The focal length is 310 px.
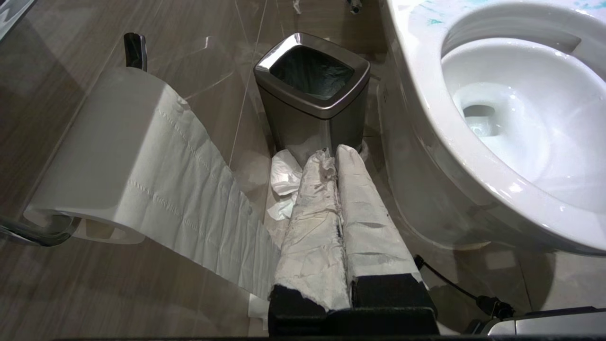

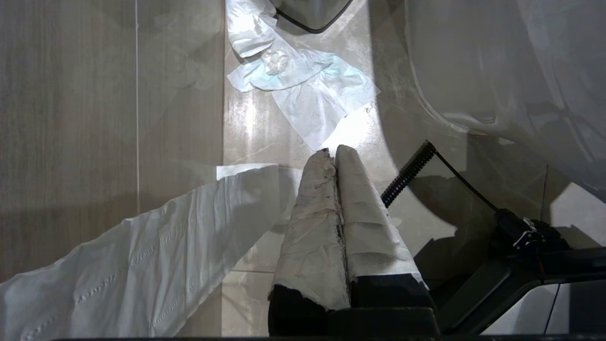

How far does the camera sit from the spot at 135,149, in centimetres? 33 cm
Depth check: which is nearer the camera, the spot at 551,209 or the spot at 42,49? The spot at 42,49
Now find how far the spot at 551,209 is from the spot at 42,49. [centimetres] 78 cm
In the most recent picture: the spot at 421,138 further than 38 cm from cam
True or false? True
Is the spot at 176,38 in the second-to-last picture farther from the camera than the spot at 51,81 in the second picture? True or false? True
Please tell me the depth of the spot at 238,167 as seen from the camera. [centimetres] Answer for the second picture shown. 58 cm
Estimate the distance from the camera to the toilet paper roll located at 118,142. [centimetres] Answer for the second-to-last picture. 18 cm
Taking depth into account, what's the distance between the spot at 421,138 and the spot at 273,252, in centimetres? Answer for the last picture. 36 cm
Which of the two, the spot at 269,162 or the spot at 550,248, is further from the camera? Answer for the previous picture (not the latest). The spot at 269,162
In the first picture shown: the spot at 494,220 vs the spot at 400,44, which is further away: The spot at 400,44
